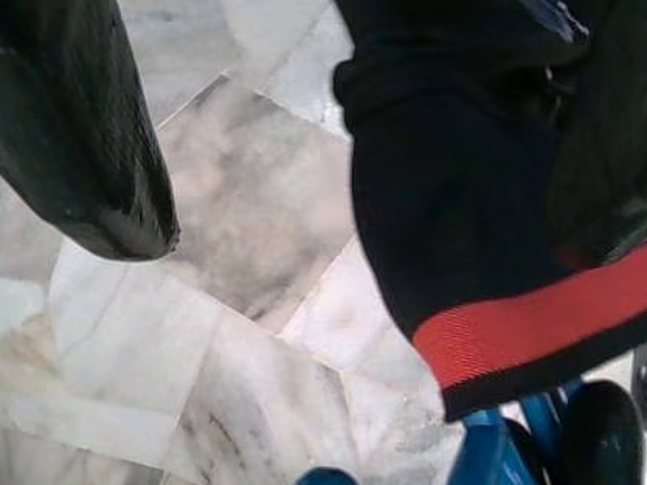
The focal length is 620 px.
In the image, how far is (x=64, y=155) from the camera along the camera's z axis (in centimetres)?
6.6

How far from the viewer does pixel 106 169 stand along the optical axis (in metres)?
0.071

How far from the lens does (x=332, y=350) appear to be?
35.90 inches

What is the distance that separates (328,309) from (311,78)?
0.319m

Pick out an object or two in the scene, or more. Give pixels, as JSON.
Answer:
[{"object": "black garment", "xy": [444, 185]}]

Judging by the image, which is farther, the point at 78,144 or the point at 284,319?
the point at 284,319

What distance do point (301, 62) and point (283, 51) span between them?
3.0 centimetres

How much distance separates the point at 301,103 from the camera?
0.867 meters

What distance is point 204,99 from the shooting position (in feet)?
2.972

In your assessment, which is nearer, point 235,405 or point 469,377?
point 469,377

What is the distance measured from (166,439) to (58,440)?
227 millimetres

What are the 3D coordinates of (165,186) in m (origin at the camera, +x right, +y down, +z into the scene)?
(-0.025, -0.009, 0.099)

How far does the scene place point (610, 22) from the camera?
0.078m

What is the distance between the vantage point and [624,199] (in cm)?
8.1

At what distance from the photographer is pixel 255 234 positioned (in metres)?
0.915

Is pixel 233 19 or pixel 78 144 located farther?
pixel 233 19

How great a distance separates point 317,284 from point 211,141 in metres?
0.254

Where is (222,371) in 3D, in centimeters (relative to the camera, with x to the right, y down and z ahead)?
(-15.8, 20.2, 96.9)
